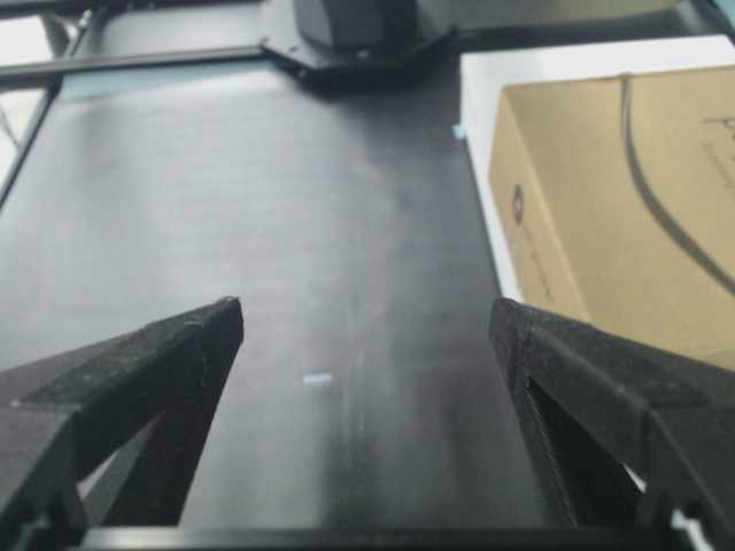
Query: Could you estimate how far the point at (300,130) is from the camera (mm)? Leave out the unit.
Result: 674
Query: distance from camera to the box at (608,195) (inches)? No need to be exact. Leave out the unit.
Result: 15
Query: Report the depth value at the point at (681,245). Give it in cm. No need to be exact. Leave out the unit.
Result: 35
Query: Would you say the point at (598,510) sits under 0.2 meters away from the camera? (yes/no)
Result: yes
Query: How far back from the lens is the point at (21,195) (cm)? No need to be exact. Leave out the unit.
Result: 63
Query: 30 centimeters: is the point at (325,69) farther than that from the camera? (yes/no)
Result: yes
